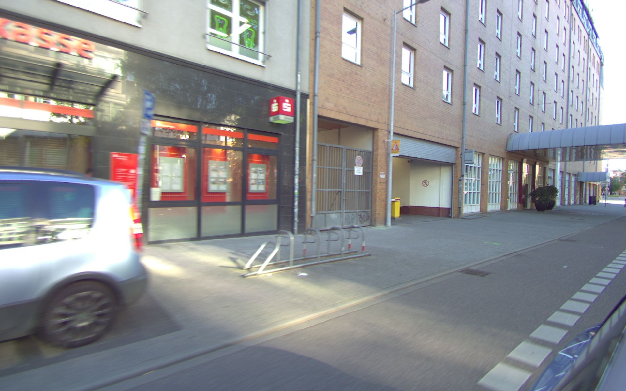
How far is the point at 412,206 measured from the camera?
19.3 metres

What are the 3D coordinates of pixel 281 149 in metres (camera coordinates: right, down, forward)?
(-0.86, -1.26, 9.98)

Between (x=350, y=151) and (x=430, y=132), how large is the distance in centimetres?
456

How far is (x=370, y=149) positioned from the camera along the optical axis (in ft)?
43.6

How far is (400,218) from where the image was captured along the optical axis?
643 inches

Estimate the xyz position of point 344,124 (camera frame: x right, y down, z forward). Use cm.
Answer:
(160, -289, 1444)

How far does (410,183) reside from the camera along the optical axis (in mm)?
19345

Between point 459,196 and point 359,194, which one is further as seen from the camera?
point 459,196

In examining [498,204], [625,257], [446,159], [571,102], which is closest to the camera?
[625,257]

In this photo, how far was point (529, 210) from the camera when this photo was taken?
23439 millimetres

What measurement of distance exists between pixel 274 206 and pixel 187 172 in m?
2.71

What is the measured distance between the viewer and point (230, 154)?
10.1 metres

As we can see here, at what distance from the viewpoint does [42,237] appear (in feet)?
9.39

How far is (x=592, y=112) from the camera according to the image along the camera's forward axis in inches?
1814

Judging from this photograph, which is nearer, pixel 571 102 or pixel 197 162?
pixel 197 162

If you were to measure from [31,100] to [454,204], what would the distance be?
18.4 metres

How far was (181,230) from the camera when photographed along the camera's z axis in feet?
26.7

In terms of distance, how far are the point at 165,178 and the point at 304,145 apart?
4.35 meters

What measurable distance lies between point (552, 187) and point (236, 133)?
29354 mm

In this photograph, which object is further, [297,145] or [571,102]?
[571,102]

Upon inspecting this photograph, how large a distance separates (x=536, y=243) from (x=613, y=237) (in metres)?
4.35

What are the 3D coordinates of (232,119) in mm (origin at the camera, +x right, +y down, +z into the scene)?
(-2088, -1889, 8815)

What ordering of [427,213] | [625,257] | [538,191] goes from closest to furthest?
[625,257] < [427,213] < [538,191]
